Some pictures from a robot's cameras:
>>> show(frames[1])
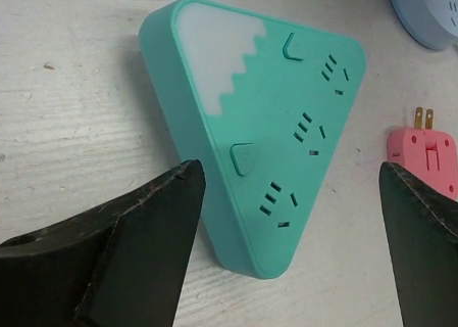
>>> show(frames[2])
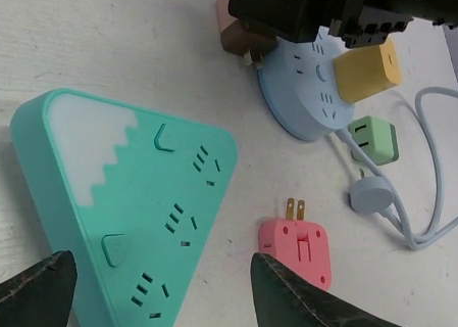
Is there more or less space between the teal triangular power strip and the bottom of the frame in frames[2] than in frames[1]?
Less
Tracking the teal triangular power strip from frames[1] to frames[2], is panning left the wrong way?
No
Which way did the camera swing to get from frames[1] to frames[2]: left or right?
Right
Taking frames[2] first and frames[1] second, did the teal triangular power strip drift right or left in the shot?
Right
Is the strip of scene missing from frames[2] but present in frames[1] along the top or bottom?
Bottom
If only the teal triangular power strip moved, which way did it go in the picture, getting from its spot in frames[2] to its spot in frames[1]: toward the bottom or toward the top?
Toward the top
